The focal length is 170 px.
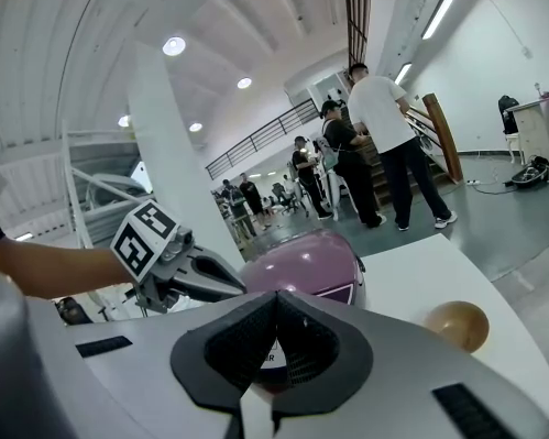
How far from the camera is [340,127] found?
149.9 centimetres

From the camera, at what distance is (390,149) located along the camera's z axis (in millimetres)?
1145

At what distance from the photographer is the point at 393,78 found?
9.005ft

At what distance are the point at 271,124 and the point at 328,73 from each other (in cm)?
301.3

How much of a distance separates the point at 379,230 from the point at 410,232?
39.7 cm

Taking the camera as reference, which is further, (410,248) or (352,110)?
(352,110)

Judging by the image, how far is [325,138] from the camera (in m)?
1.63

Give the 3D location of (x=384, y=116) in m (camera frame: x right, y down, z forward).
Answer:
(0.883, -0.824, 1.041)

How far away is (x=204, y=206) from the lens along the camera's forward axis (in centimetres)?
94.6

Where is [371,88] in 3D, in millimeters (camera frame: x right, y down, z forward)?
(782, -1052, 997)

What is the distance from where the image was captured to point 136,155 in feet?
3.44

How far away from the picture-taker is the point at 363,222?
1907mm

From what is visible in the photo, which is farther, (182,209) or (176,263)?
(182,209)

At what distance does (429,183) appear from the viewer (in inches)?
41.14

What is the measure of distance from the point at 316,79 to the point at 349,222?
596.2 centimetres

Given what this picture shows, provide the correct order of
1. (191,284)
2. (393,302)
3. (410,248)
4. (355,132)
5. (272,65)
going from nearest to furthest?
(191,284) < (393,302) < (410,248) < (355,132) < (272,65)

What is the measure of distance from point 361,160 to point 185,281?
6.008 feet

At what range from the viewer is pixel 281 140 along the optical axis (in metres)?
6.08

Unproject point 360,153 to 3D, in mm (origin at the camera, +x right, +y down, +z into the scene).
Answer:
(896, -684, 1538)

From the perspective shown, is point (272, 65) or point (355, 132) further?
point (272, 65)

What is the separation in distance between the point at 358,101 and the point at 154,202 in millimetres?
1603

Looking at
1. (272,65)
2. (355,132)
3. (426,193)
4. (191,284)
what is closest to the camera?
(191,284)

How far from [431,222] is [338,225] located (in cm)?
134.7
